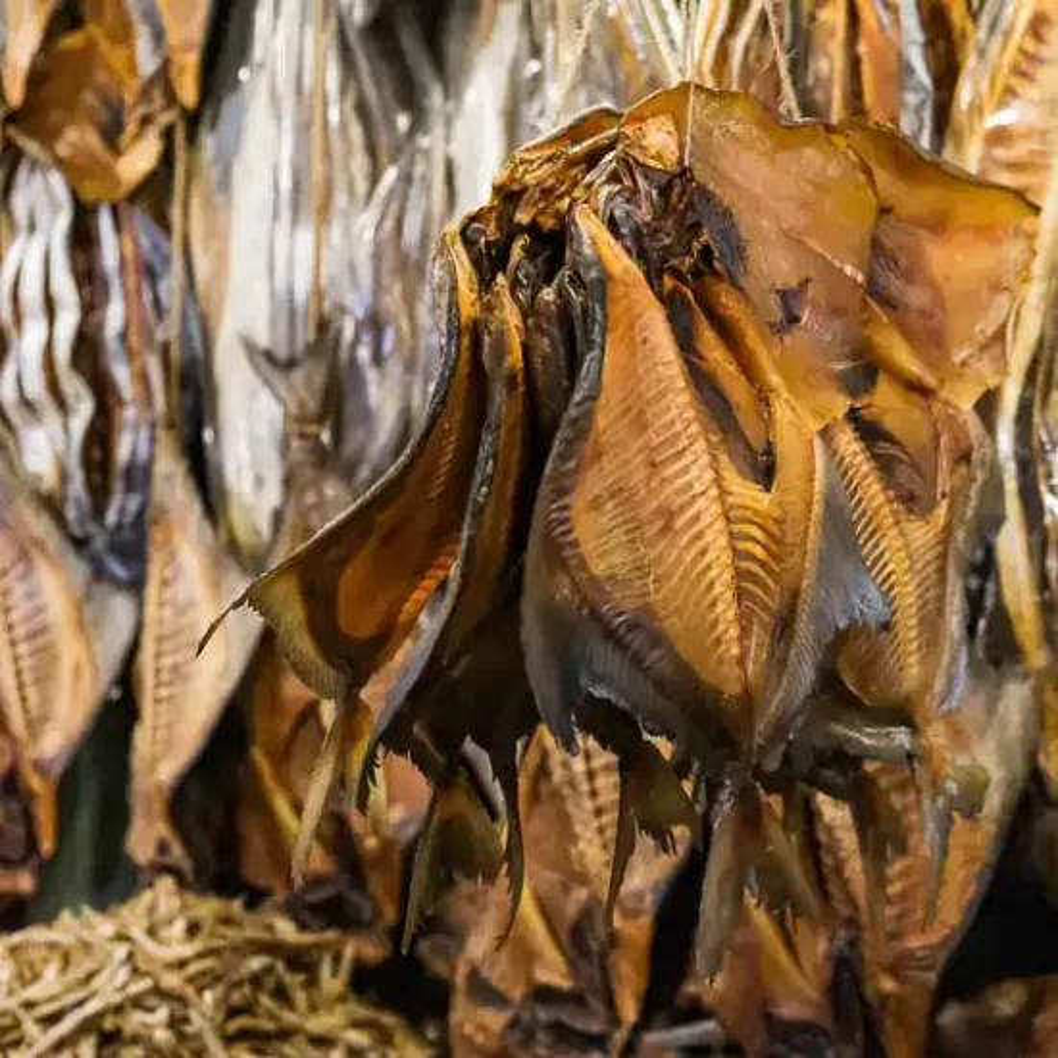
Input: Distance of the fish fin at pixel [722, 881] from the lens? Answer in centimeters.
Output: around 79.0cm
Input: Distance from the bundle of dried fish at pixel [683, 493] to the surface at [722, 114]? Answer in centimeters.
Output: around 18.4cm
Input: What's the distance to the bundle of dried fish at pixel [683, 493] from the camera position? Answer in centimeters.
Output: around 75.0cm
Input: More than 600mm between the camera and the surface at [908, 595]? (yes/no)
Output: yes
